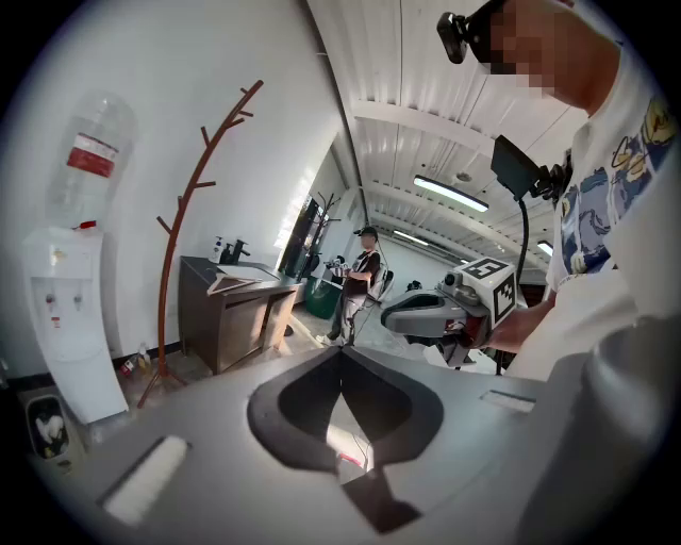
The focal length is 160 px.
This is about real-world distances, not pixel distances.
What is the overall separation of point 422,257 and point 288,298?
160.27 inches

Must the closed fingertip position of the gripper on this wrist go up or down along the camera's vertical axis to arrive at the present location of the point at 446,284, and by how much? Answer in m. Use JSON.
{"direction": "up", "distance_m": 0.033}

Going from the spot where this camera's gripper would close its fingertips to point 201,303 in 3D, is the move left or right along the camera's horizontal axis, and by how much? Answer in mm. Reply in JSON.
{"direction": "left", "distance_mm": 708}

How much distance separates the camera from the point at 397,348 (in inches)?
102.86

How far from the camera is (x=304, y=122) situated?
112.3cm

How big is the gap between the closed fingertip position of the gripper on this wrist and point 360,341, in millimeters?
2569

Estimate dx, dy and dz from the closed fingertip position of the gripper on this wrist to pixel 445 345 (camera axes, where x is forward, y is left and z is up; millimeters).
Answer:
(85, -145, -54)

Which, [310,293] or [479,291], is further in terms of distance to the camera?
[310,293]

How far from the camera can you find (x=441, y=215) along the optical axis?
9.539 ft

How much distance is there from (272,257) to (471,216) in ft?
11.799

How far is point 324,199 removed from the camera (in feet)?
8.153

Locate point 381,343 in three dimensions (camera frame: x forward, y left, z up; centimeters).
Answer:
(261.9, -73.7, -126.9)

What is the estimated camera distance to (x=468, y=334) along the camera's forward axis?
175 mm

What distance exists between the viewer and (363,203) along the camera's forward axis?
3990 mm

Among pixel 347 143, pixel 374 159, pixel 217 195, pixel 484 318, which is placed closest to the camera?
pixel 484 318

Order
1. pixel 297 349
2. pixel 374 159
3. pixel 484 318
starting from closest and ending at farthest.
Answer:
pixel 484 318 < pixel 297 349 < pixel 374 159

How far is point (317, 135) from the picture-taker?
1.364 metres

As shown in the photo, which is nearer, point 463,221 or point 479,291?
point 479,291

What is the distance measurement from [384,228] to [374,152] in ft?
8.004

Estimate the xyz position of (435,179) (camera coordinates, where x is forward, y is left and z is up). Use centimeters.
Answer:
(213.1, -153.6, 146.3)

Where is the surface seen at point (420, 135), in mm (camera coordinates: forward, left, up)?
(1482, -991, 1648)

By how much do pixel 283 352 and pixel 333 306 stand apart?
127.1 cm

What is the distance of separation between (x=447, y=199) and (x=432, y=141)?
4.492ft

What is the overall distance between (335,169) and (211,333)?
2.762m

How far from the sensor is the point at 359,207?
3872mm

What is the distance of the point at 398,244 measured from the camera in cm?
433.7

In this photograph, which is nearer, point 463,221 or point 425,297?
point 425,297
